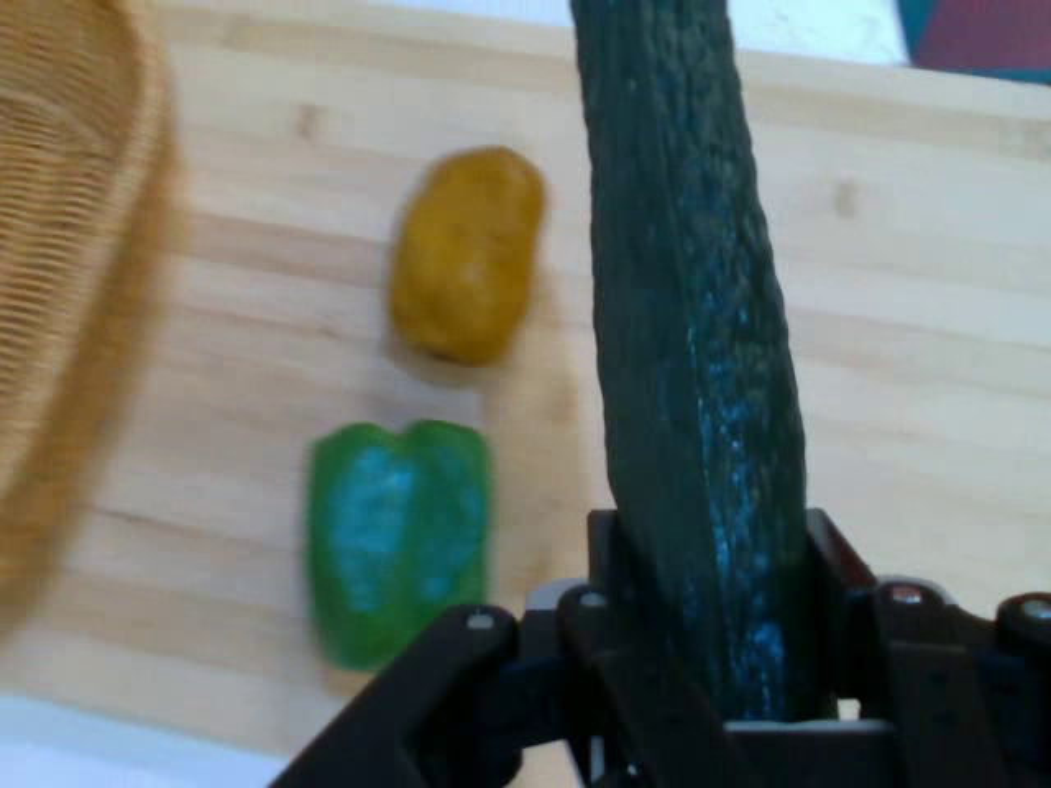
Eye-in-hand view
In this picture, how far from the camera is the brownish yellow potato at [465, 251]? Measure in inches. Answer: 14.7 in
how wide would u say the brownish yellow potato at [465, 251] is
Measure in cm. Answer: 5.3 cm
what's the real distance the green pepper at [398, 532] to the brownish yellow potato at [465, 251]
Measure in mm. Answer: 113 mm
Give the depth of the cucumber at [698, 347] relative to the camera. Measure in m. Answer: 0.157 m
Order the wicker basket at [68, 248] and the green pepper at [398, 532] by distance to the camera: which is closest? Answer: The green pepper
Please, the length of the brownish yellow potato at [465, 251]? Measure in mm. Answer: 85 mm
